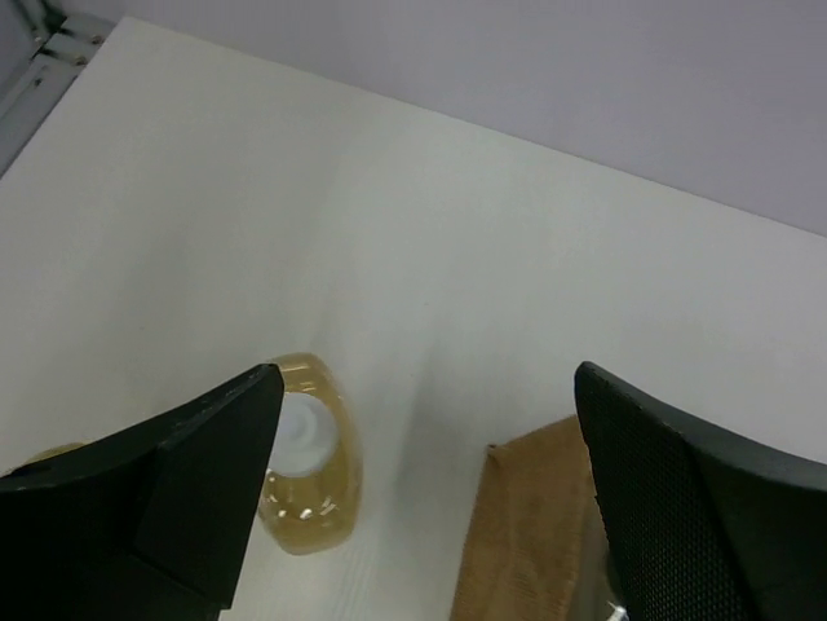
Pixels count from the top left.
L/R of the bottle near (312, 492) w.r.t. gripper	left
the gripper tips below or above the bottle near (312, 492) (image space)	above
